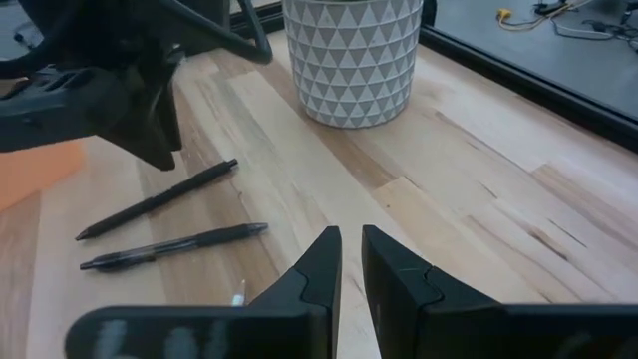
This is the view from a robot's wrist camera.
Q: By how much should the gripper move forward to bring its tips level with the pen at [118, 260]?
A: Roughly 11.0 centimeters ahead of the tips.
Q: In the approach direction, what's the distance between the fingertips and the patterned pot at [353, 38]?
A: Approximately 20.0 centimeters.
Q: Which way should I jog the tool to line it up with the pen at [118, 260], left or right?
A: Looks like left.
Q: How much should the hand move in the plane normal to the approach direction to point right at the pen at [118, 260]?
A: The in-plane displacement from the gripper axis to the pen at [118, 260] amounts to 16.4 centimeters left and 8.7 centimeters down.
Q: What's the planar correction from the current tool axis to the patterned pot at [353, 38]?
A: It's 1.7 centimeters right and 7.2 centimeters up in the gripper's frame.
